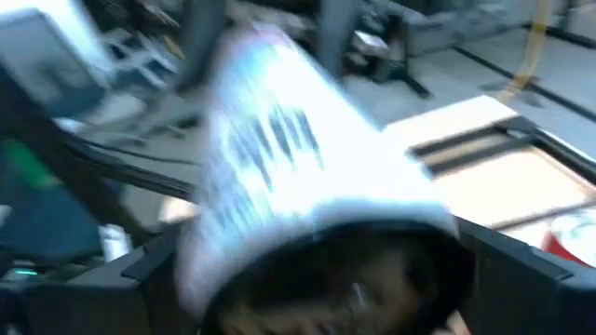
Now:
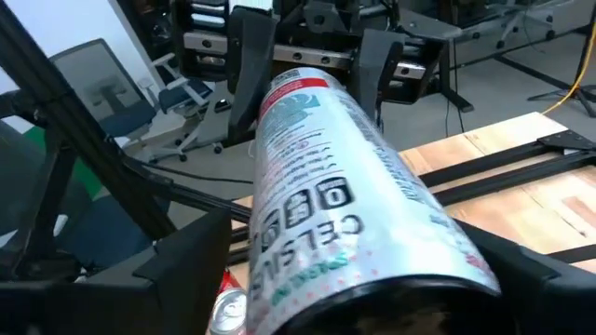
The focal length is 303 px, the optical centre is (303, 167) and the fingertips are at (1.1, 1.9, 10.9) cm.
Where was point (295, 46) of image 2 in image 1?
[252, 3]
